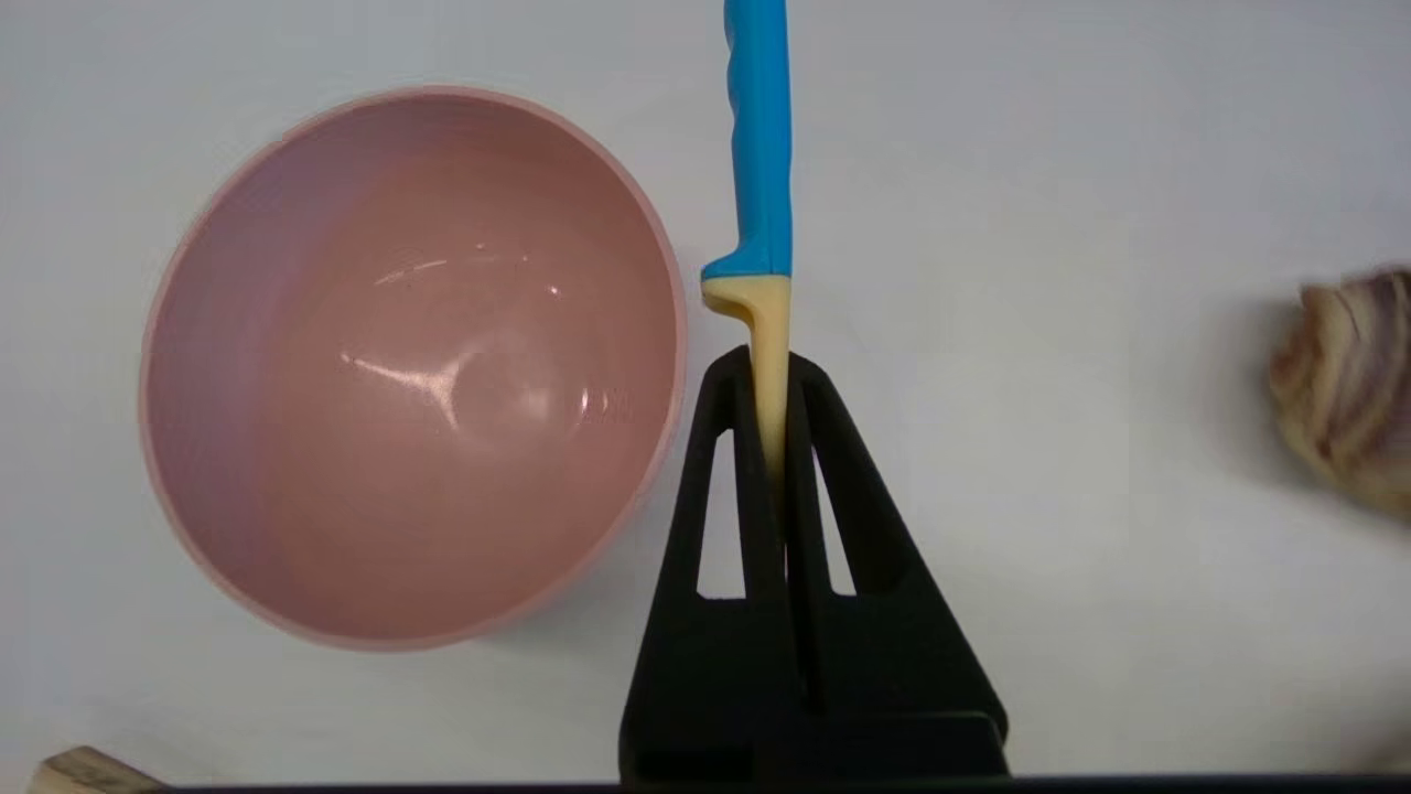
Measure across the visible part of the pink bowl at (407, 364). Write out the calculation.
True size ~ 14.9 cm
Opposite edges: (240, 599), (583, 136)
Size in pixels = sqrt((583 - 240)**2 + (599 - 136)**2) = 576 px
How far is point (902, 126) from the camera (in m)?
0.265
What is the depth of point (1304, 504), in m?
0.229
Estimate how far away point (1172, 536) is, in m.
0.231
